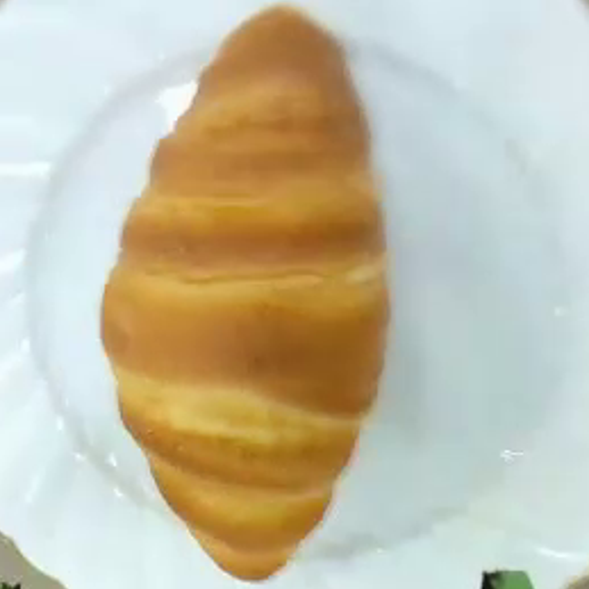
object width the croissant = 6 centimetres
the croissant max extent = 12 centimetres
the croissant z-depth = 17 centimetres
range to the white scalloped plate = 19 centimetres
